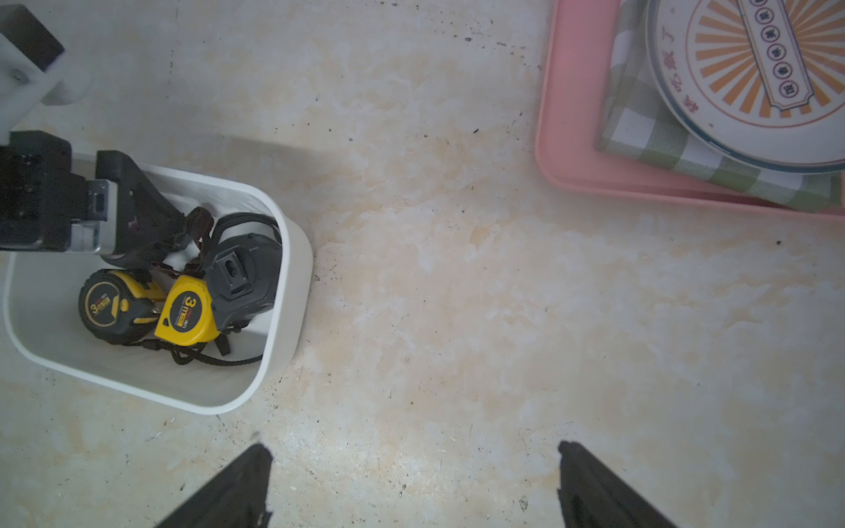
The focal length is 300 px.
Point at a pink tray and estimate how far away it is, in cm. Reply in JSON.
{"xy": [573, 166], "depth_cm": 25.5}
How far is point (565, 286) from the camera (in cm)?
25.4
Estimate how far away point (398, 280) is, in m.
0.272
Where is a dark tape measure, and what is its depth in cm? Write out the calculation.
Pixel: (121, 295)
Opposite edges: (78, 305), (157, 308)
Span in the image = sqrt((157 - 78)^2 + (308 - 305)^2) = 79 px
Physical span: about 6.9 cm
Distance = focal length * physical span / span in the image = 300 * 6.9 / 79 = 26.2 cm
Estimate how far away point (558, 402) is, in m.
0.251
